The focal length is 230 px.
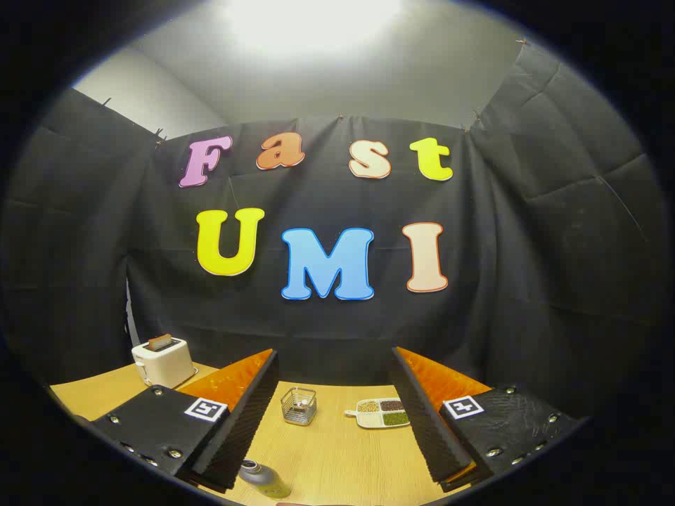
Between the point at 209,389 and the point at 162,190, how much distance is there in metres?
1.341

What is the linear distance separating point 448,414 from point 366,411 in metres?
0.627

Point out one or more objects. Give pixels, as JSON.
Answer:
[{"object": "wooden worktop", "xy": [338, 457]}]

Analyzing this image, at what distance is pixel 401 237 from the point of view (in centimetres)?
86.0

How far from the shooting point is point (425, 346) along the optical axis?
2.586 ft

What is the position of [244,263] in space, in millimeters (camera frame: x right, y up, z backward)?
(-372, -48, -870)

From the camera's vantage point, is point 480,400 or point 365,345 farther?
point 365,345

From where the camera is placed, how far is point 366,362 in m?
0.792

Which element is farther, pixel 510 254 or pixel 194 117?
pixel 194 117

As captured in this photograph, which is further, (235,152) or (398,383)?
(235,152)

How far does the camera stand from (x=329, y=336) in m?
0.813

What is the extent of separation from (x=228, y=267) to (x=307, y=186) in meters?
0.502

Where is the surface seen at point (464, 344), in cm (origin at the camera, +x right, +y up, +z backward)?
(50.8, -40.6, -74.7)

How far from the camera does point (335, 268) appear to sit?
0.849 m

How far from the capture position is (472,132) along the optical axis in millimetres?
875

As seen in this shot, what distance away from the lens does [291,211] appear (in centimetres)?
89.5

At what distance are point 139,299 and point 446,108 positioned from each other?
272.9 cm

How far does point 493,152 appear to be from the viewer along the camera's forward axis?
2.436 feet
